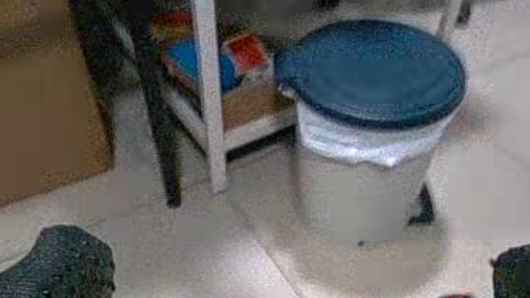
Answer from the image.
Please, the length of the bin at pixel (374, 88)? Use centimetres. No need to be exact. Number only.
36
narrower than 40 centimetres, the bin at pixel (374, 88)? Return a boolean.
True
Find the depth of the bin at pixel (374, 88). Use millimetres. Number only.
767
